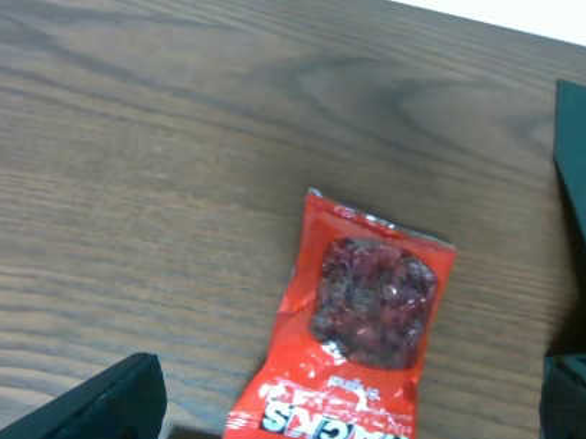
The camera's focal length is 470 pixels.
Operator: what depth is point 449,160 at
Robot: roughly 354 millimetres
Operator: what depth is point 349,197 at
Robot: roughly 339 millimetres
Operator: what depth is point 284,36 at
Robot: roughly 377 millimetres
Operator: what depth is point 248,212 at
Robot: roughly 331 millimetres
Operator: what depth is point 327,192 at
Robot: roughly 339 millimetres
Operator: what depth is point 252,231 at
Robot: roughly 327 millimetres
